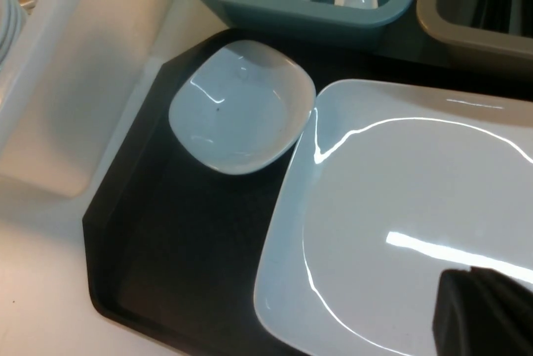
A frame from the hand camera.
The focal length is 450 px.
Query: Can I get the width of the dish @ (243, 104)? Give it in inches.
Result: Somewhere near 5.0 in.
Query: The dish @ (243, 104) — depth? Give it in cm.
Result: Close to 44.7 cm.
